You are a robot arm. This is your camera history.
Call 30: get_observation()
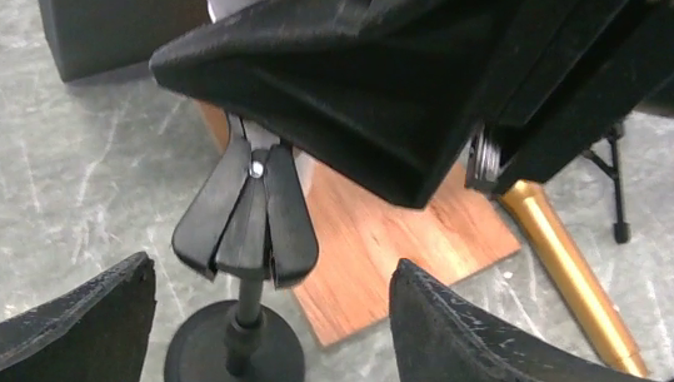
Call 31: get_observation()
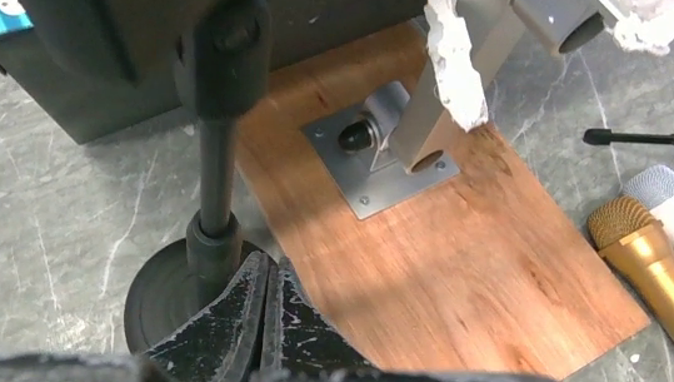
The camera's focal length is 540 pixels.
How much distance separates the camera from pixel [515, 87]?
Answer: 21.1 in
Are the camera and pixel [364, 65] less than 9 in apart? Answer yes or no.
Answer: no
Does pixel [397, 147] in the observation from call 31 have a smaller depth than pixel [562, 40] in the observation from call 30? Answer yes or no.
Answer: no
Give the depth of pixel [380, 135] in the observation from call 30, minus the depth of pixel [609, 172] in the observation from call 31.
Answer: -14.6 in
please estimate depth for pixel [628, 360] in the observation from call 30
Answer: 18.8 in
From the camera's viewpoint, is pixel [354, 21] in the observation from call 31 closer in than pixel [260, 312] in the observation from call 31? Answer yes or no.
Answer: no
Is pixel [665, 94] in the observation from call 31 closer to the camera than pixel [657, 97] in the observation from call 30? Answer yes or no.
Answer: no
